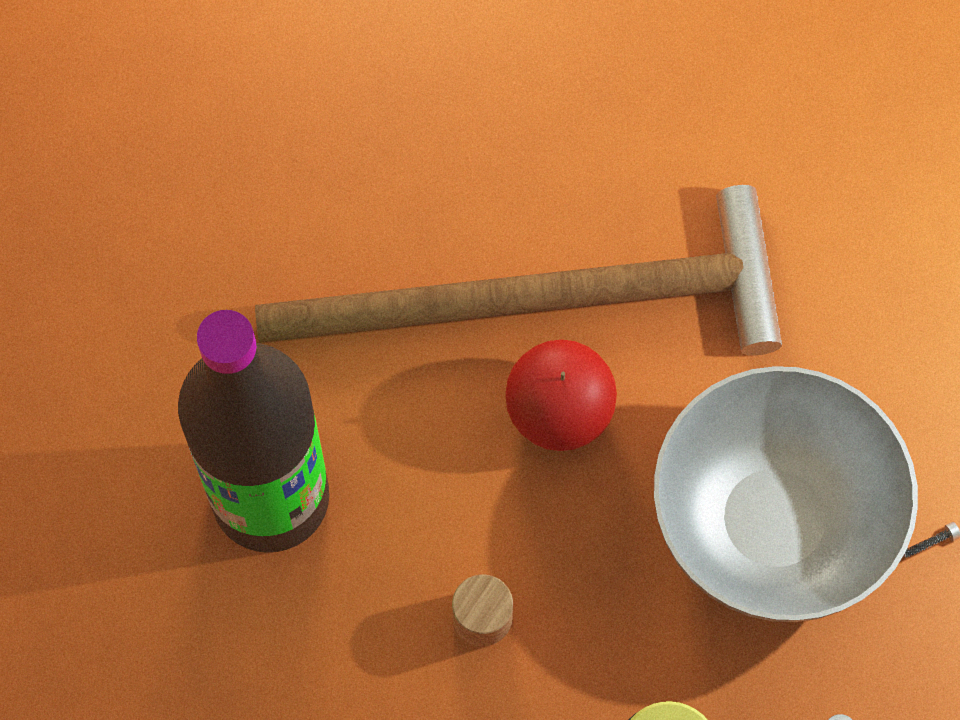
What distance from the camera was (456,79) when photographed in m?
1.696

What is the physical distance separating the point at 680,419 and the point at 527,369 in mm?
101

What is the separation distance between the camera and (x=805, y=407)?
1586mm

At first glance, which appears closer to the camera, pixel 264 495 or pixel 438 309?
pixel 264 495

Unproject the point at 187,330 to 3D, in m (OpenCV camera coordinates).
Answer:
(-0.192, -0.019, 1.636)

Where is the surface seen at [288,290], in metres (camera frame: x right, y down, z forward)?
(-0.126, -0.046, 1.645)

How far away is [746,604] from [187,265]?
431mm

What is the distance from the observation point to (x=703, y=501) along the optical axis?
1.589 meters

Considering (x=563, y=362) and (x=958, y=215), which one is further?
(x=958, y=215)

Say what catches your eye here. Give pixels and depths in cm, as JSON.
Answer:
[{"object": "hammer", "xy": [563, 290], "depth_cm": 161.9}, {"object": "cylinder", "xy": [482, 610], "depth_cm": 153.8}]

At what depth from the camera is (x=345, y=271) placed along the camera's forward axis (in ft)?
5.413

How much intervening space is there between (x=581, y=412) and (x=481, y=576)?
11.9 cm

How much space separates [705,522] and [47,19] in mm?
568

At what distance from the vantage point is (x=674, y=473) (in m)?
1.570

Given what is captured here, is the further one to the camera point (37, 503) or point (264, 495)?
point (37, 503)

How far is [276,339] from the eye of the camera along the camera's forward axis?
5.313 ft

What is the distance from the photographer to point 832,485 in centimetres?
159.5

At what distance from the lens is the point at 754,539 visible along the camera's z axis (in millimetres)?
1586
